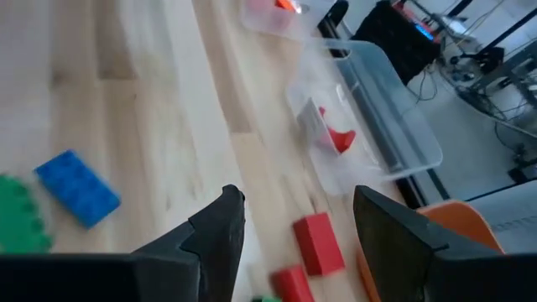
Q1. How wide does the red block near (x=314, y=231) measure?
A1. about 3.8cm

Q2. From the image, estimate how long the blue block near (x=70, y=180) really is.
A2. about 6.7cm

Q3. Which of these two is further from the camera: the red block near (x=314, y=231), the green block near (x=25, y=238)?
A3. the red block

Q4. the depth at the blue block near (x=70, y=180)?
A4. about 22.7cm

